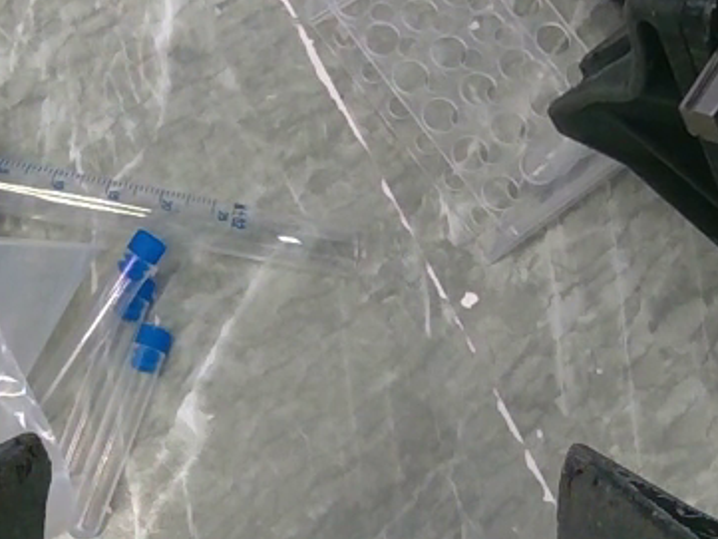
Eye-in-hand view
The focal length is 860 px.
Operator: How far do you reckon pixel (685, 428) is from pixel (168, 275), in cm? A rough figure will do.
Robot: 22
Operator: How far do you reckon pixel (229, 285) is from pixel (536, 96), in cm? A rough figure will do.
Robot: 15
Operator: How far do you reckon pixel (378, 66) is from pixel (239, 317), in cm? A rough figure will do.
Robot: 12
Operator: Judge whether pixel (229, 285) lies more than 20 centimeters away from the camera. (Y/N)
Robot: Y
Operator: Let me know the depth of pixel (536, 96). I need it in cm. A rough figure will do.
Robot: 38
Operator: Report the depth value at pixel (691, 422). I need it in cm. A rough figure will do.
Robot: 35
